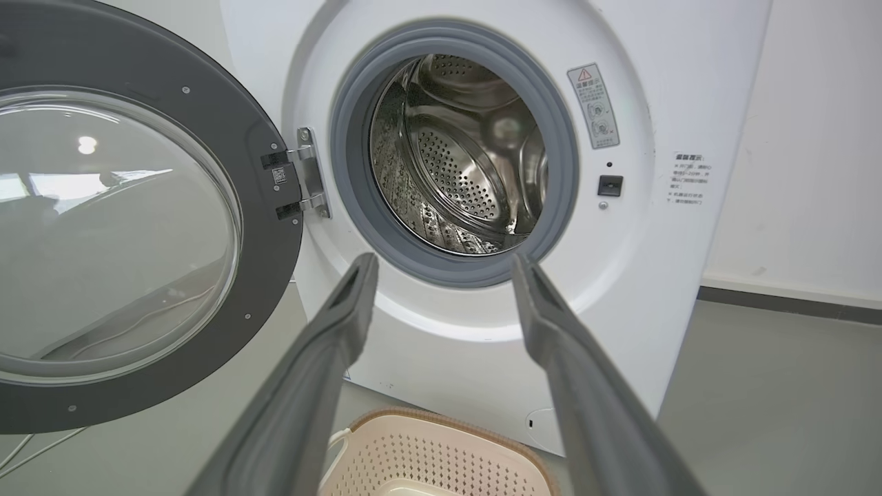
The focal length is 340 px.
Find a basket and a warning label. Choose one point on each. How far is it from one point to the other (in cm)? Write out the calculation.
Basket: at (411, 453), depth ≈ 53.6 cm
Warning label: at (586, 80), depth ≈ 32.6 cm
Difference across the image ≈ 52.3 cm
Depth difference = 53.6 - 32.6 = 21.0 cm
Distance = √(difference across the image² + depth difference²) = √(52.3² + 21.0²) = 56.4 cm
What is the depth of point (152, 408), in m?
0.73
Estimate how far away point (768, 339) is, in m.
0.76
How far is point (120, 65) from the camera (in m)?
0.33
